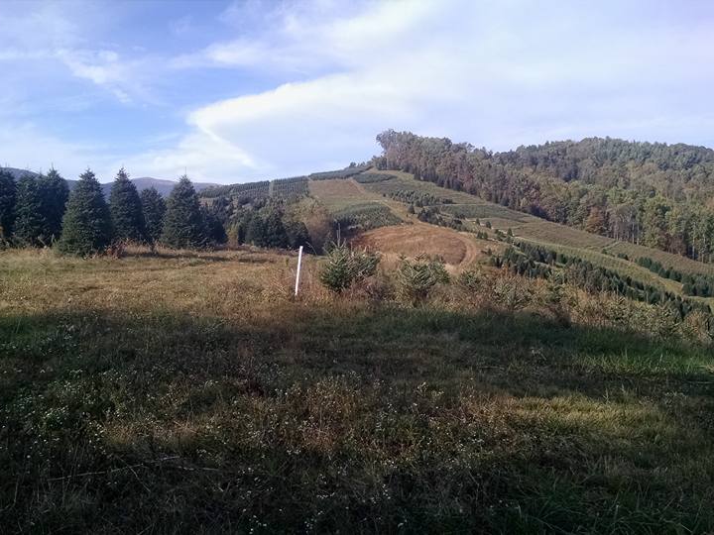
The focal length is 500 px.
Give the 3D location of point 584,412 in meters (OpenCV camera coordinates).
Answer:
(1.84, 1.18, 4.16)

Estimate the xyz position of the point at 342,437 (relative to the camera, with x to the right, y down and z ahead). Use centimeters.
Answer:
(-10, 114, 336)

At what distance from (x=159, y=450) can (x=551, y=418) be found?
2873 millimetres

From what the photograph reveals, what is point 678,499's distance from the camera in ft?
9.48

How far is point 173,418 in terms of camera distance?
354 centimetres

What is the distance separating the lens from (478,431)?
357cm

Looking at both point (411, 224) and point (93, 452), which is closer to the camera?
point (93, 452)

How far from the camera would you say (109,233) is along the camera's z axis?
16978 millimetres

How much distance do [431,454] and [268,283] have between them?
273 inches

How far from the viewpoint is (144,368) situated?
450 cm

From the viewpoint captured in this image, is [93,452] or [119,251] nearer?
[93,452]

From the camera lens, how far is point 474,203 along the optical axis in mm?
76130

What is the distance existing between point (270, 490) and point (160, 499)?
0.58 metres

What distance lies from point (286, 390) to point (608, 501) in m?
2.39

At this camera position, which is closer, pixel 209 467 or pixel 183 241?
pixel 209 467

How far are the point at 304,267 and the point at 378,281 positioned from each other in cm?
228

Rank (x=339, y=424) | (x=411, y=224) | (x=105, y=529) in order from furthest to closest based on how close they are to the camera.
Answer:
(x=411, y=224) > (x=339, y=424) > (x=105, y=529)

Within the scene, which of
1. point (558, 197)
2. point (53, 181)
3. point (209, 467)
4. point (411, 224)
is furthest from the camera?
point (558, 197)

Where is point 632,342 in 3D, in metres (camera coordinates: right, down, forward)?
(3.52, 0.96, 6.61)

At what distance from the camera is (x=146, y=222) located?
28670mm

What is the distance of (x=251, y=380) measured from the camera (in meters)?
4.30

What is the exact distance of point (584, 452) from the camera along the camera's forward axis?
11.2ft

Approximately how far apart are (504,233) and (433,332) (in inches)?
2214
